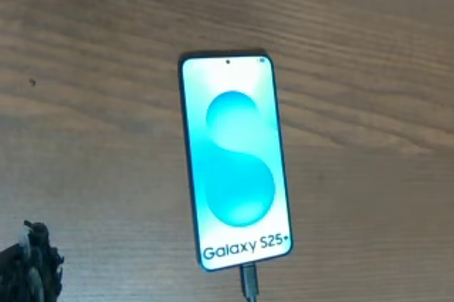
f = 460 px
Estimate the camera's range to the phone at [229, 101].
34.7 cm
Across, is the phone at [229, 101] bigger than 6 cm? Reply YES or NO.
YES
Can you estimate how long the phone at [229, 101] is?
15.8 cm
